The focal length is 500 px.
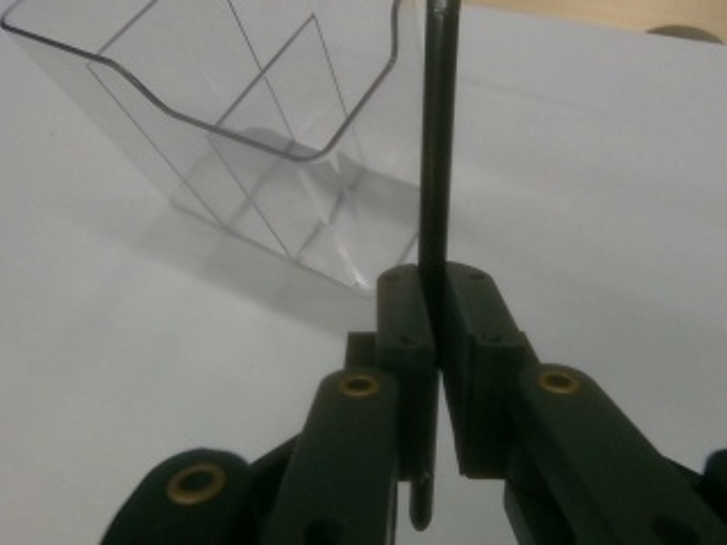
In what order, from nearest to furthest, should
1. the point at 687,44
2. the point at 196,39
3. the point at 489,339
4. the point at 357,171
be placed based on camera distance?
the point at 489,339 → the point at 357,171 → the point at 196,39 → the point at 687,44

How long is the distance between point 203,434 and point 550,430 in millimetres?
165

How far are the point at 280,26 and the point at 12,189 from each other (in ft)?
0.614

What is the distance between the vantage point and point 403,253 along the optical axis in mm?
209

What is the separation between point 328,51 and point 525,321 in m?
0.124

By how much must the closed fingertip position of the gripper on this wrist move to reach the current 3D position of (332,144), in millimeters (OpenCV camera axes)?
(-22, -41, 21)

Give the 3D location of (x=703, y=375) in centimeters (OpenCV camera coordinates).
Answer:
(11.9, 3.6, 16.6)

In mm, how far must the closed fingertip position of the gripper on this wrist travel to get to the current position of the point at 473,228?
109

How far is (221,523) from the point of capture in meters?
0.050

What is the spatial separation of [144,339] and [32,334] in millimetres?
57

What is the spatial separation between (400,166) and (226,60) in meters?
0.091

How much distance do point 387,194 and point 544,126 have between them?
104 mm

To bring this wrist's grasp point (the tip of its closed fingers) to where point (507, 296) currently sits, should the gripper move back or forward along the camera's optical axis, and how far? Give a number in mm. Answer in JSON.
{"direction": "forward", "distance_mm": 81}

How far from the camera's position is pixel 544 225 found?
20.6 cm

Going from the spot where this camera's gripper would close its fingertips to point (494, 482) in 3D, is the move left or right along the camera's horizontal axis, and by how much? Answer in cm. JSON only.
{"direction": "right", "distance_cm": 3.1}

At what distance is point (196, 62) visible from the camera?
0.200m

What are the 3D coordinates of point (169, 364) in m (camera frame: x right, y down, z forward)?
(-0.081, 0.039, 0.210)

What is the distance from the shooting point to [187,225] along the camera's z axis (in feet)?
0.796

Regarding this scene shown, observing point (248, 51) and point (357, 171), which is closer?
point (357, 171)

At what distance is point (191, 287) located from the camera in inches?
8.89

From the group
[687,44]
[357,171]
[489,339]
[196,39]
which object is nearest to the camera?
[489,339]

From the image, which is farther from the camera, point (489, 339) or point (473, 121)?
point (473, 121)

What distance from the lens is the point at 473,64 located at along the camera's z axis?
257 millimetres

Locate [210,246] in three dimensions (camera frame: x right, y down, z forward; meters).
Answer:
(-0.071, -0.012, 0.234)

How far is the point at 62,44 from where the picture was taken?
0.157 metres

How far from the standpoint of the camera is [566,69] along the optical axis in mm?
244
